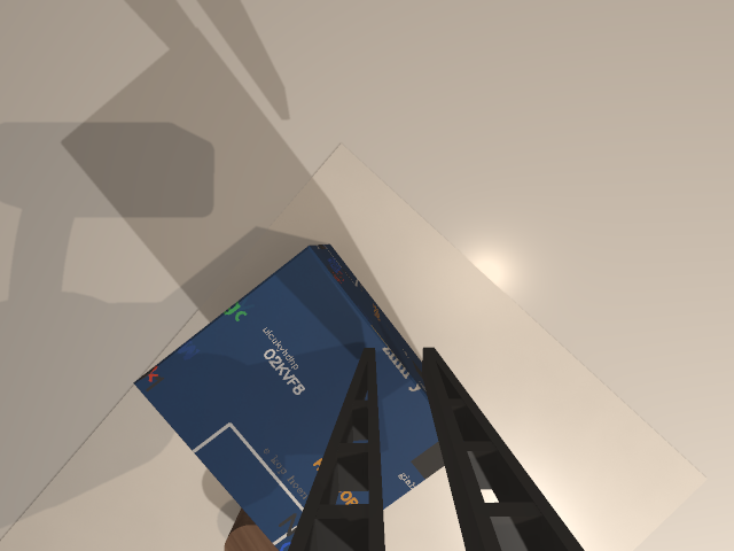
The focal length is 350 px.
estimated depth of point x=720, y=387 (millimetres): 196
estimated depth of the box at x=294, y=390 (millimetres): 119
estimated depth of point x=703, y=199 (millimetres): 186
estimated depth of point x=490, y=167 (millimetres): 184
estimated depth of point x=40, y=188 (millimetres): 184
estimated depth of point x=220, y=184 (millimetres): 184
